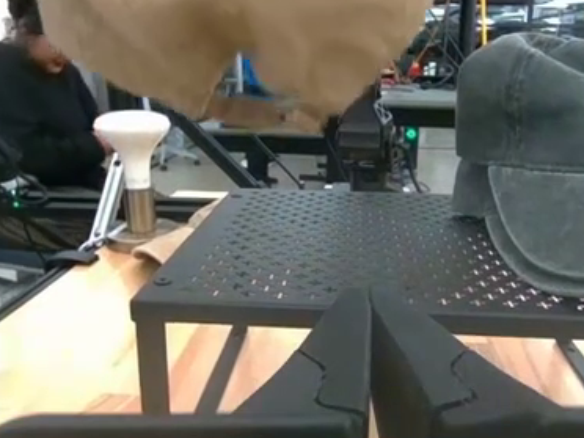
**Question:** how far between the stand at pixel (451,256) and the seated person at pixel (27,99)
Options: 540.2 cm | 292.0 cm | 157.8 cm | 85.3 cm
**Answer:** 85.3 cm

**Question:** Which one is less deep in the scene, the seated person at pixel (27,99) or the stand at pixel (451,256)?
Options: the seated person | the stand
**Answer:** the stand

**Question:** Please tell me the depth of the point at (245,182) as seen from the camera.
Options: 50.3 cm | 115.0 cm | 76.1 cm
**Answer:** 76.1 cm

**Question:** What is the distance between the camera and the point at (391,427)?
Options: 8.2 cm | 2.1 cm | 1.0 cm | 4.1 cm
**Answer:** 8.2 cm

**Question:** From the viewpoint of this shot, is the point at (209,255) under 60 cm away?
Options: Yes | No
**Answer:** Yes

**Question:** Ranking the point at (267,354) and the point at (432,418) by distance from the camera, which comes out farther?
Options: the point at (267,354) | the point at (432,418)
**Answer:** the point at (267,354)

